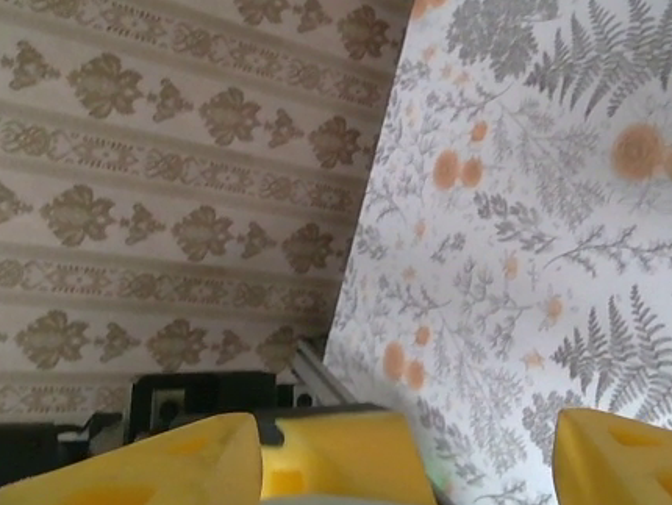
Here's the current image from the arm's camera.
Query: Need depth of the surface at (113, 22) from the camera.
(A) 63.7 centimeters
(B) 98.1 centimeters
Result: A
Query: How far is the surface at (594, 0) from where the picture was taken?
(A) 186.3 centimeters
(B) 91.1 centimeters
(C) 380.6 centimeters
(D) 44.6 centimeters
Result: D
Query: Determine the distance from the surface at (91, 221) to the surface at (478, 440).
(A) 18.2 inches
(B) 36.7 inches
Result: A
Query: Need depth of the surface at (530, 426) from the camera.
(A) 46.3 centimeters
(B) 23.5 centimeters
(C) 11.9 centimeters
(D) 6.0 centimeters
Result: A
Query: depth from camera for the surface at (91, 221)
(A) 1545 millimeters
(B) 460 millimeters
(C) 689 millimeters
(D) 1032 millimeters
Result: C
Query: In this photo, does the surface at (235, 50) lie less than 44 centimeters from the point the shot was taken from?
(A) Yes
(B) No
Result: B
